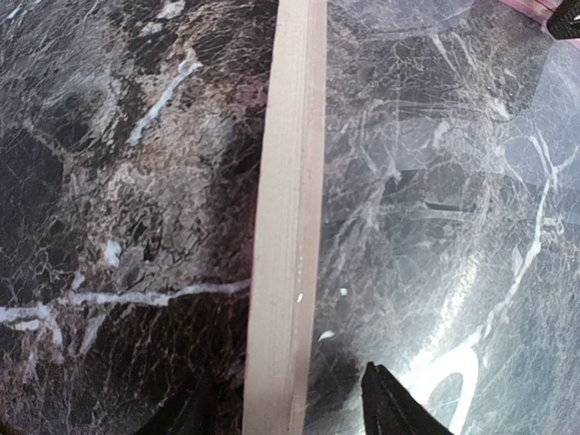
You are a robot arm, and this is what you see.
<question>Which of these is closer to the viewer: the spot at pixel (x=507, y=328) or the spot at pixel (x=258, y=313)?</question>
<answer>The spot at pixel (x=258, y=313)</answer>
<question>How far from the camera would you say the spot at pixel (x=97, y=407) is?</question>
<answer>~9.0 centimetres</answer>
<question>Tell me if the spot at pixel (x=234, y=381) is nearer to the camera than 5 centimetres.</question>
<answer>Nope</answer>
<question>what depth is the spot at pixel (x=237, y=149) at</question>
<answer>~10.7 centimetres</answer>
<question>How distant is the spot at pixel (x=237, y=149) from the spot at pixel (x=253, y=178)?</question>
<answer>~1.2 centimetres</answer>
